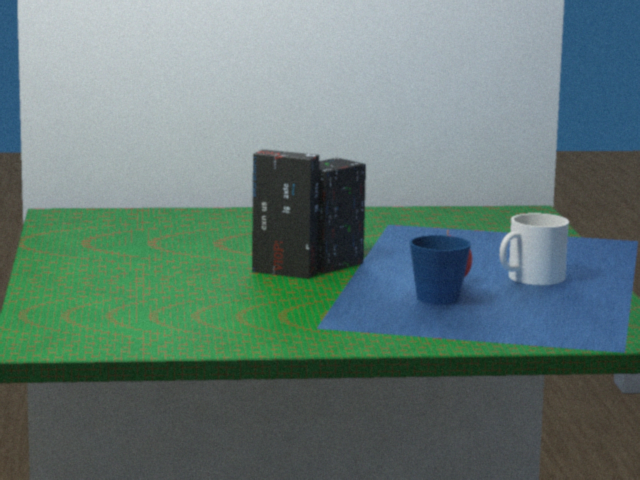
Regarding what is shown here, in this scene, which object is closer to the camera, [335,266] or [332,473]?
[335,266]

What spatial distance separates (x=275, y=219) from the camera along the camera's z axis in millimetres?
2708

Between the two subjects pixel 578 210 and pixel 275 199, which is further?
pixel 578 210

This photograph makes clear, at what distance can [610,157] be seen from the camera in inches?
285.72

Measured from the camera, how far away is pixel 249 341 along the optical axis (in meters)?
2.408

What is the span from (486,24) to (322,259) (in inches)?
25.58

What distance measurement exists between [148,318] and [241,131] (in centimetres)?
72.7

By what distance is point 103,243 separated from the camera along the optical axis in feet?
9.499

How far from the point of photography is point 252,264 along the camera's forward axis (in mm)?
2740

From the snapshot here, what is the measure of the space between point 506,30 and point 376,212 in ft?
1.304

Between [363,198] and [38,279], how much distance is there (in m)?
0.515

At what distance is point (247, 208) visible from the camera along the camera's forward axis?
3.147 meters

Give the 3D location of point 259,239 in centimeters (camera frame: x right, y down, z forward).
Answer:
(-9.3, -0.1, 272.6)

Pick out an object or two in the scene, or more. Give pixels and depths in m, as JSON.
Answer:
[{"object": "box", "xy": [285, 213], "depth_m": 2.700}, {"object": "cup", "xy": [439, 267], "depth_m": 2.568}]

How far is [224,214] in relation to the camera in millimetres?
3101

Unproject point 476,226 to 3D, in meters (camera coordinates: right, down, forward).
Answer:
(0.268, -0.023, 3.050)

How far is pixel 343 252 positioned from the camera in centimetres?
276.3

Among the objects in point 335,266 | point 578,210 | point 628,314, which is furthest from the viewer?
point 578,210
